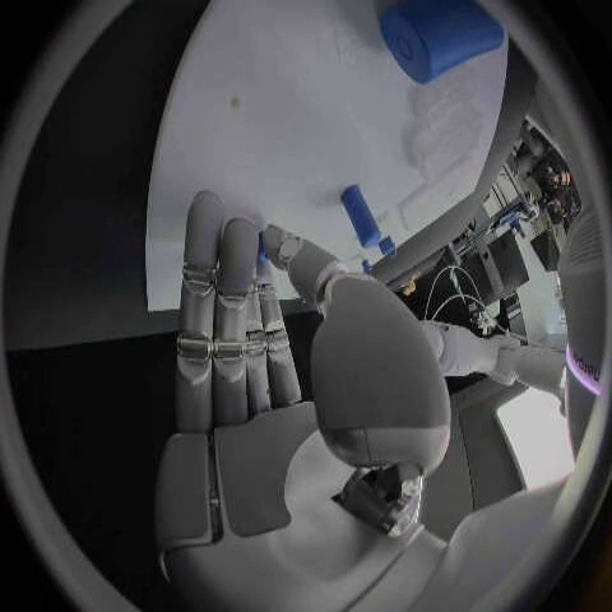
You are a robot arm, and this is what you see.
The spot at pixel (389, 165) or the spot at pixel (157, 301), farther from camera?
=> The spot at pixel (157, 301)
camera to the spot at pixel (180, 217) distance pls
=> About 8.5 centimeters
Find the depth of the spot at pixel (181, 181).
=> About 6.7 centimeters
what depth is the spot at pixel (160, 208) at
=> About 7.2 centimeters
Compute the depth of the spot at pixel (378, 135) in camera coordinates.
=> About 9.2 centimeters
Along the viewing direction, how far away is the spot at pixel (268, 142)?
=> About 7.2 centimeters
